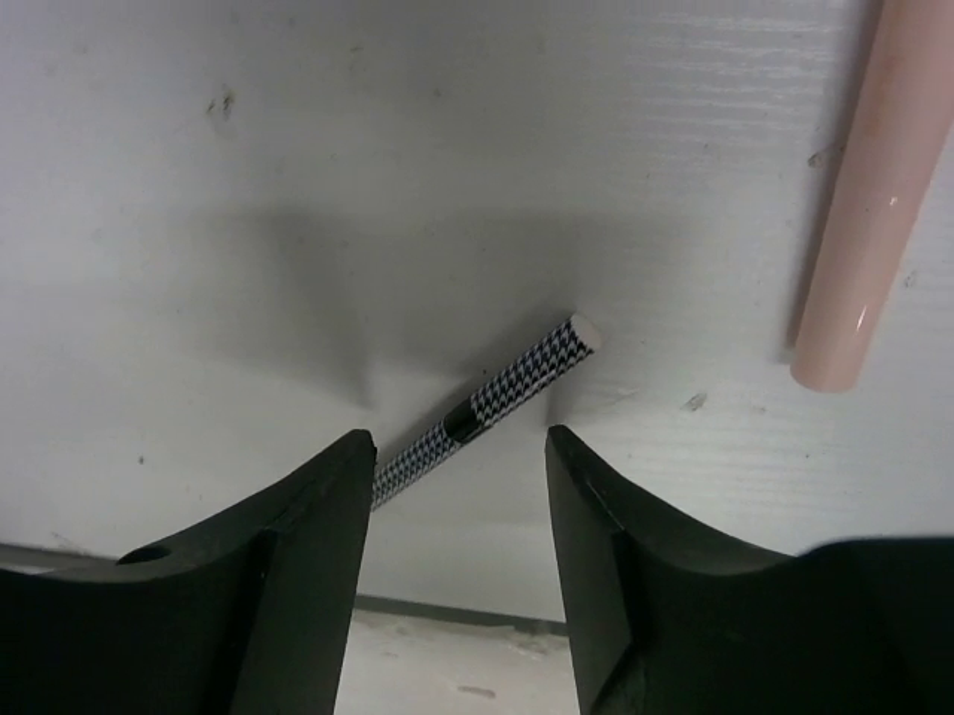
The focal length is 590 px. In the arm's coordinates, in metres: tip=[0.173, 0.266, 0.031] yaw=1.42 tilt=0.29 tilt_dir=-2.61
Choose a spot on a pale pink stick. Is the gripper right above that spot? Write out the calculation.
Pale pink stick: at (905, 103)
Spot straight below the gripper: (459, 435)
Offset right in the image ≈ 0.073 m
Offset up in the image ≈ 0.082 m
Image right, in the arm's axes = (cos(yaw), sin(yaw)) = (cos(1.42), sin(1.42)) = (0.150, 0.989)
Image up, in the arm's axes = (-sin(yaw), cos(yaw)) = (-0.989, 0.150)
Move = offset right × image right + offset up × image up = 0.073 × (0.150, 0.989) + 0.082 × (-0.989, 0.150) = (-0.070, 0.084) m
Goal = tip + move = (0.173, 0.266) + (-0.070, 0.084) = (0.103, 0.350) m
Length of the move = √((-0.070)² + 0.084²) = 0.109 m
Lined up (within 0.02 m)? 0.109 ≥ 0.02, so no
